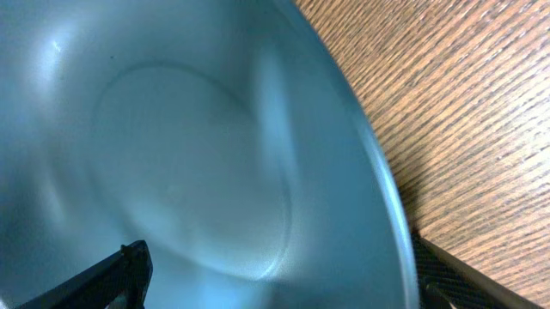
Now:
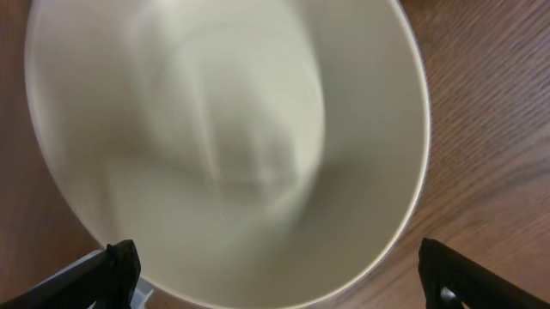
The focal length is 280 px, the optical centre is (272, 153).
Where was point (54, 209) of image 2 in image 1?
out of view
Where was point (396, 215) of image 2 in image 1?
out of view
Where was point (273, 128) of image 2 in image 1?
out of view
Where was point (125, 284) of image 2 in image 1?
on the gripper
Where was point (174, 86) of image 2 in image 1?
out of view
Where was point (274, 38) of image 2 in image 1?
out of view
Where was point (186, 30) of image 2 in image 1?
out of view
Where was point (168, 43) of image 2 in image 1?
out of view
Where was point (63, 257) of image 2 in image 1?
out of view
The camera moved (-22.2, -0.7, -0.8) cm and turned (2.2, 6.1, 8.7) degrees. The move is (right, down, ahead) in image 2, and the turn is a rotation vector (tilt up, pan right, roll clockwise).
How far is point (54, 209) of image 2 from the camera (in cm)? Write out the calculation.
Match in image 1: out of view, so can't triangulate
Depth ≈ 25.5 cm
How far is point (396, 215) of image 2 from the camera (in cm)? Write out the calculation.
Match in image 1: out of view, so can't triangulate
Depth ≈ 12.2 cm
